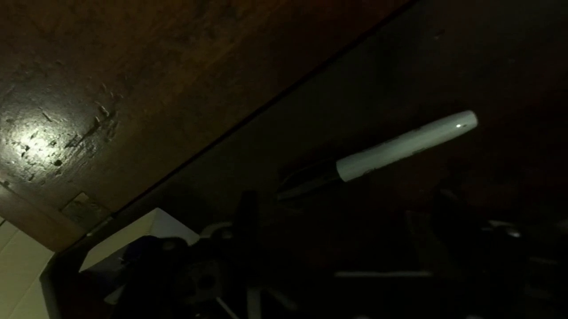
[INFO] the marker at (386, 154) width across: 15 mm
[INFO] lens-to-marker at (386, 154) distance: 207 mm
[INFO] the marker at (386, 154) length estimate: 138 mm
